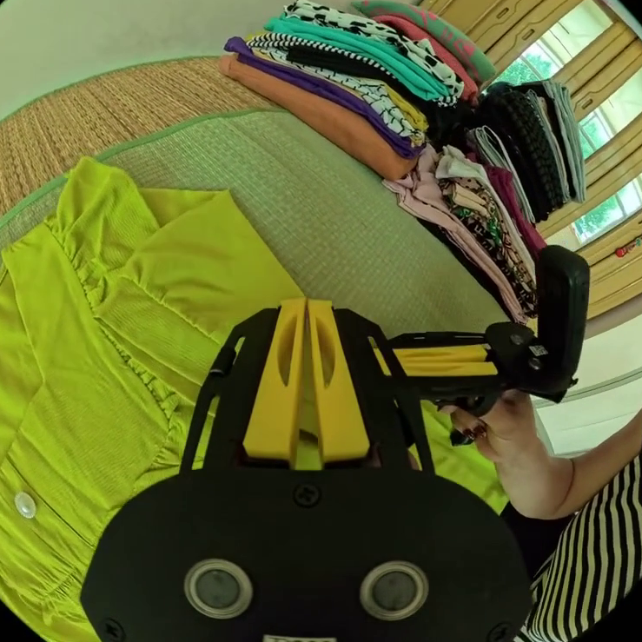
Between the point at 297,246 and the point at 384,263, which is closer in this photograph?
the point at 297,246

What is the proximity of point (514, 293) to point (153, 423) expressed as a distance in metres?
0.829

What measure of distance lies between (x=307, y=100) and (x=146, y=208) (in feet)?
1.458

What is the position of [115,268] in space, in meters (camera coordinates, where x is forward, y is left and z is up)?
(0.189, 0.208, 0.052)

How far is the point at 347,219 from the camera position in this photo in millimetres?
407

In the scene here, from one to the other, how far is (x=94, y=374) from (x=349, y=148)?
0.607 meters

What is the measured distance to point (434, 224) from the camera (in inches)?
21.21

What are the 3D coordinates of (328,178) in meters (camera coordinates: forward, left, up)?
(0.422, -0.018, 0.273)

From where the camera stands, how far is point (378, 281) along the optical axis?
1.282 feet

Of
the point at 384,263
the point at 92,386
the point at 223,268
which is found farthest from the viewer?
the point at 384,263

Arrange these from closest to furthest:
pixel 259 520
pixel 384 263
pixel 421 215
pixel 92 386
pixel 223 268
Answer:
pixel 259 520 → pixel 92 386 → pixel 223 268 → pixel 384 263 → pixel 421 215

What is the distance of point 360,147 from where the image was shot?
44.9 centimetres

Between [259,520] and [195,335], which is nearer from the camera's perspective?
[259,520]

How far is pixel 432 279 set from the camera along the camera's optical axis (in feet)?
1.553

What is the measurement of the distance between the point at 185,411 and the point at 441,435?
1.202ft

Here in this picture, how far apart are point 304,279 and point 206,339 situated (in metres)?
0.155

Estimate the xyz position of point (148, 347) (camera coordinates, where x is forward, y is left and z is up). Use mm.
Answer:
(197, 163, -27)

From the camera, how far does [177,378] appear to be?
0.206 metres

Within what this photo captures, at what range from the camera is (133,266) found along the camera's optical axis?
7.48 inches

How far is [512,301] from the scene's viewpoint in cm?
58.7

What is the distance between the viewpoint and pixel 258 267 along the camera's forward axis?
28.0 centimetres

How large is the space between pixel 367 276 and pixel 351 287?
0.136 ft

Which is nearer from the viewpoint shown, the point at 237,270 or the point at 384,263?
the point at 237,270
